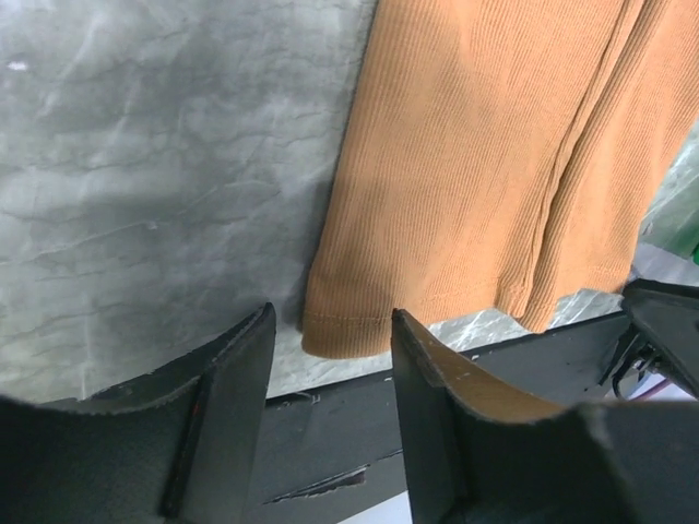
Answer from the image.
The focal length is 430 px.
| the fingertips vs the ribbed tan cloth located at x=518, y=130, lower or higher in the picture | Lower |
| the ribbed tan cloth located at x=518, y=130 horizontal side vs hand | Right |
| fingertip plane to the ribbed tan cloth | 6.2 centimeters |
